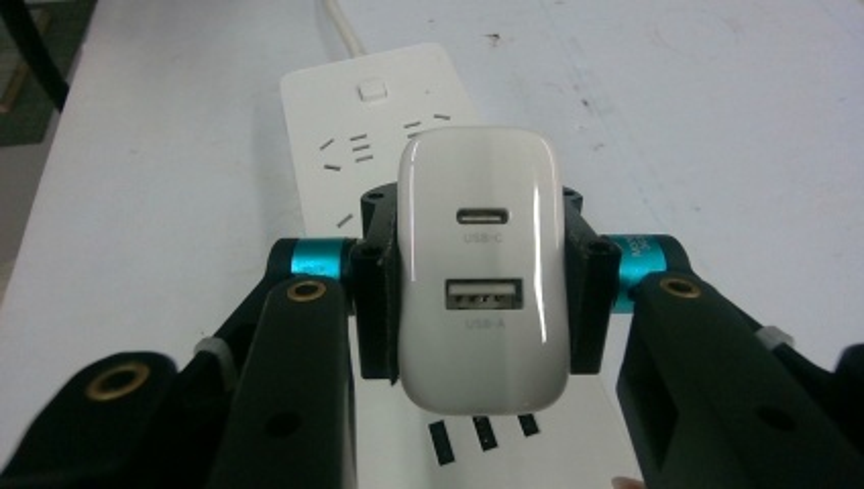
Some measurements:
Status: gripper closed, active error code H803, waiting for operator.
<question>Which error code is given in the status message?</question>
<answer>Error code H803</answer>
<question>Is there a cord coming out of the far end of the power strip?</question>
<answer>Yes, a pale cord comes out of its far end.</answer>
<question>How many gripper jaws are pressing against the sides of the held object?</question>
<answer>There are two gripper jaws, one on each side.</answer>
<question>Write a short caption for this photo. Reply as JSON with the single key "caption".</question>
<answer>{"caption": "A gripper holding a white plug-in adapter above a power strip on a pale table"}</answer>
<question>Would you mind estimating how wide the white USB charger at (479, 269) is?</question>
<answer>0.034 m</answer>
